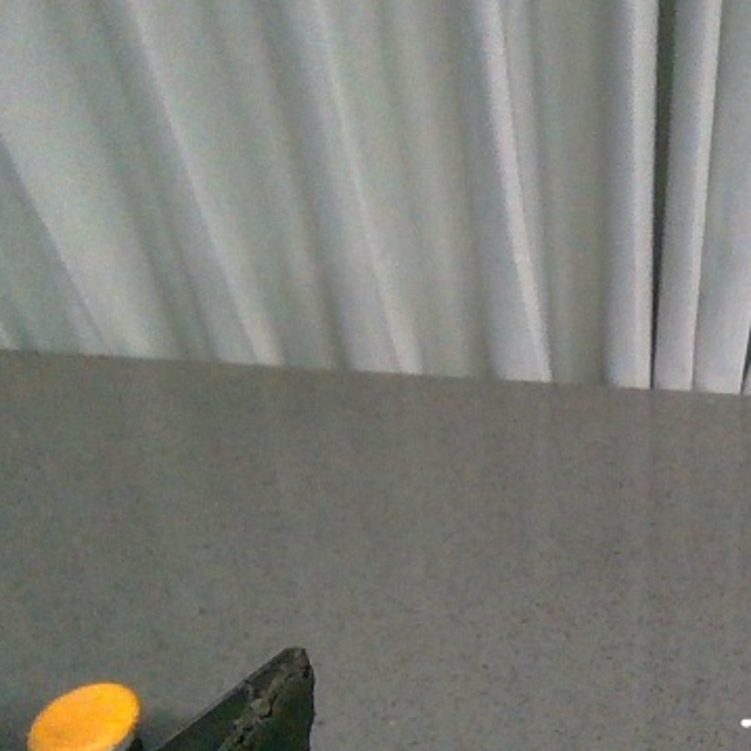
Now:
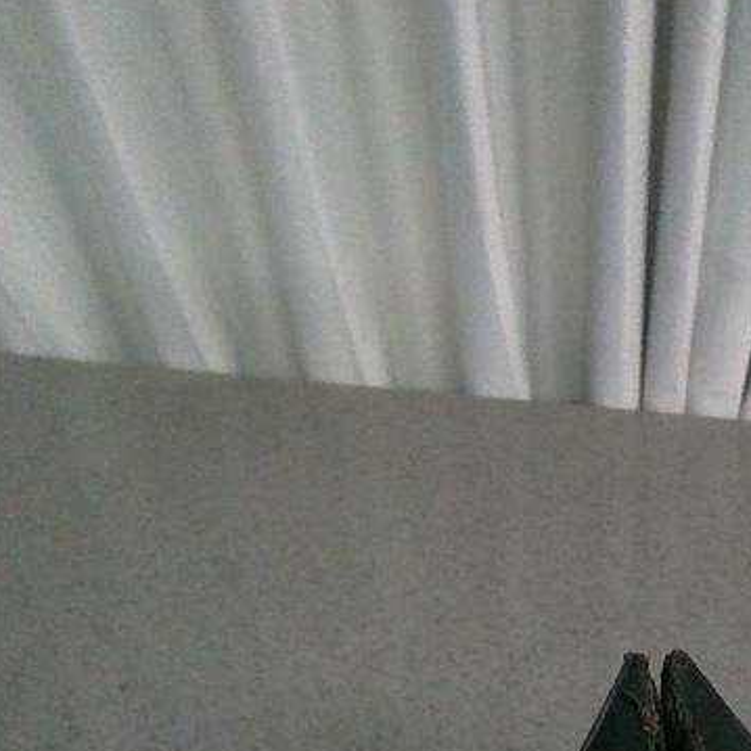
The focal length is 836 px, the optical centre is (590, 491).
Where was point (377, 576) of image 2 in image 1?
[419, 523]
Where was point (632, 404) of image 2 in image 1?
[644, 384]
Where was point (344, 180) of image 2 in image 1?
[383, 184]
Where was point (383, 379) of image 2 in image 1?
[418, 368]
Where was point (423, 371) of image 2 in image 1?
[454, 360]
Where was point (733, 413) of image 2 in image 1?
[736, 388]
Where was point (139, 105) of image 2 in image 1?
[203, 121]
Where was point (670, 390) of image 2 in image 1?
[678, 369]
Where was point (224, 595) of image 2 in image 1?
[284, 540]
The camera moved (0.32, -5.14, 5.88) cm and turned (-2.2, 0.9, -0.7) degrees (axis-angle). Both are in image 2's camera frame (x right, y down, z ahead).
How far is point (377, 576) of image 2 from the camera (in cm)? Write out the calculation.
In image 1: (419, 523)
Lens distortion: small
Corrected for the turn = (419, 523) rotated by (2.2, -0.9, 0.7) degrees = (405, 489)
Parallax in y = 489 - 576 = -87 px
Pixels from centre = 489 - 491 = -2 px
Depth = (focal length * move down - pixels from centre * move ahead) / parallax = (836 * (-5.14) - (-2) * 5.88) / (-87) = (-4297.04 - (-11.76)) / (-87) = -4285.28 / (-87) = 49.3 cm
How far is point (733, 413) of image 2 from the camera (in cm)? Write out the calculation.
In image 1: (736, 388)
Lens distortion: small
Corrected for the turn = (736, 388) rotated by (2.2, -0.9, 0.7) degrees = (725, 357)
Parallax in y = 357 - 413 = -56 px
Pixels from centre = 357 - 491 = -134 px
Depth = (focal length * move down - pixels from centre * move ahead) / parallax = (836 * (-5.14) - (-134) * 5.88) / (-56) = (-4297.04 - (-787.92)) / (-56) = -3509.12 / (-56) = 62.7 cm
